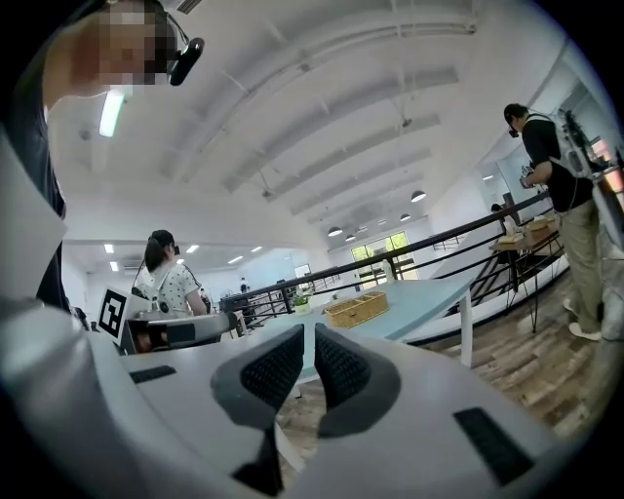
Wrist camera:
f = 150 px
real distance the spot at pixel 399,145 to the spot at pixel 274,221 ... 4.36 m
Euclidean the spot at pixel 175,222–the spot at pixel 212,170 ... 1.31 m
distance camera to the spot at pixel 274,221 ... 4.64 m
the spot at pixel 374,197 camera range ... 5.34 m
